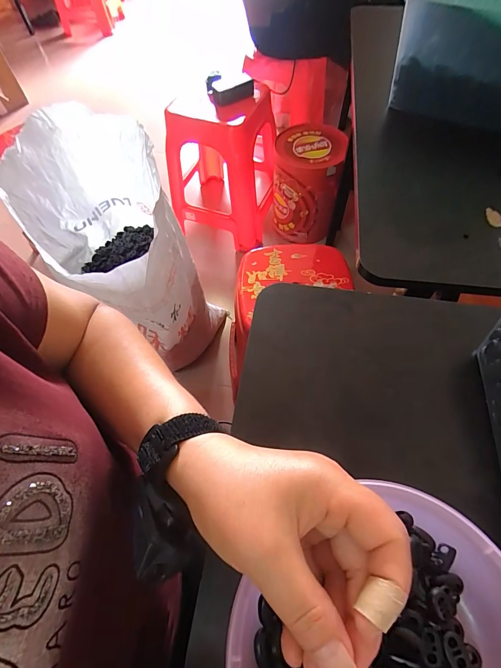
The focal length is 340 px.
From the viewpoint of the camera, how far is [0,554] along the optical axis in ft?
0.559

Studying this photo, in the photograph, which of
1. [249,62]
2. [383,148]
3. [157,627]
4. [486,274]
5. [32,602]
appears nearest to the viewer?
[32,602]

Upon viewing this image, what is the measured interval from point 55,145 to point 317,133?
2.769 feet

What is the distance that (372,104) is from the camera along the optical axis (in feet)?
3.292

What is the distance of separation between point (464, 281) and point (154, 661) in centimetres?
46.7

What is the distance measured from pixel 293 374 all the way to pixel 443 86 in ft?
1.716

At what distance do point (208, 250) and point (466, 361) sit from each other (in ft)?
3.703

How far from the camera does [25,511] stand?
183mm

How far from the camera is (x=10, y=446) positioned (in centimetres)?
18.6

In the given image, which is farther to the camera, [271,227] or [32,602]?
[271,227]

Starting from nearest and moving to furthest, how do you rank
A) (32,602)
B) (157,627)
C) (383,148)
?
(32,602), (157,627), (383,148)

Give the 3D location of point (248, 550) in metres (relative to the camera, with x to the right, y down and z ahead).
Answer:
(-0.001, 0.104, 0.164)

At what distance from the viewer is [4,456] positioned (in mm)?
182

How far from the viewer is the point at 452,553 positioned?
0.798 feet

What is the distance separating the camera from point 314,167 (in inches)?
42.68

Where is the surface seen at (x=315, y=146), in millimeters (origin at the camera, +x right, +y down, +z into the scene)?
(215, -614, 1113)

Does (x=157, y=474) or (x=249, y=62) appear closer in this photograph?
(x=157, y=474)

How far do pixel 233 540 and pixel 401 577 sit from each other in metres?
0.079

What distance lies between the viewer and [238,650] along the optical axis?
0.682 ft

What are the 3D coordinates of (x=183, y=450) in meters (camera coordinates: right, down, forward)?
(-0.041, 0.071, 0.206)

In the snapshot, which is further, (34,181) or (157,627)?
(34,181)

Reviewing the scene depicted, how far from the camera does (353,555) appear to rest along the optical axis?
177mm

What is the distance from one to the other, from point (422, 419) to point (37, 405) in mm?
325
